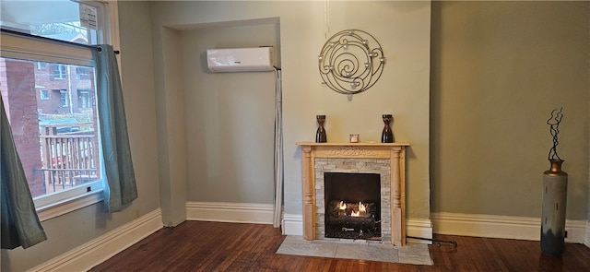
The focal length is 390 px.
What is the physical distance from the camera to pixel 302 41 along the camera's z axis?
359 cm

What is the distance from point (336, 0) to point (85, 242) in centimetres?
296

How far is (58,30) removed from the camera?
3.01m

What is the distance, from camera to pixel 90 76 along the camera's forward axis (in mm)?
3314

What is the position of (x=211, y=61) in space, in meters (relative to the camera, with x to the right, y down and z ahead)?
(-0.87, -0.78, 4.03)

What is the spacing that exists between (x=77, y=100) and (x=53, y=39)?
55cm

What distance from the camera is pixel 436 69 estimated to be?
3.58m

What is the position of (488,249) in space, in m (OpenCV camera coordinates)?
(1.66, 0.98, 3.33)

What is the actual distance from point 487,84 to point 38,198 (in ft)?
12.4

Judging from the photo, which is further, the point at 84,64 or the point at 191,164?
the point at 191,164

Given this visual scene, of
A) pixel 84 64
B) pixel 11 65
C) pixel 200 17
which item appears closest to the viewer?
pixel 11 65

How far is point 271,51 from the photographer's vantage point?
389 cm

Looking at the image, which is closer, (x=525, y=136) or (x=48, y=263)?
(x=48, y=263)

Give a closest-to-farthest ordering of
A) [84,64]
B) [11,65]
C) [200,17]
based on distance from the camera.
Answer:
[11,65] < [84,64] < [200,17]

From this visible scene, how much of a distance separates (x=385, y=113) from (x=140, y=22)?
8.30ft

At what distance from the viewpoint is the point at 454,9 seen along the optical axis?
3520 millimetres

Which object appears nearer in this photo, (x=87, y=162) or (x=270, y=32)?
(x=87, y=162)

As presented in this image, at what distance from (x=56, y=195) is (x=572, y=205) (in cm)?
431

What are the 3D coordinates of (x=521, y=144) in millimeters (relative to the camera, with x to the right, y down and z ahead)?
(2056, 75, 3512)

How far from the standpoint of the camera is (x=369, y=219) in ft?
11.9

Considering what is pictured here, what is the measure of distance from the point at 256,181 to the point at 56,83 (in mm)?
2080

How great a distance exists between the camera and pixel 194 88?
426 cm

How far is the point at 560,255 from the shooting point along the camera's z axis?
3158 mm
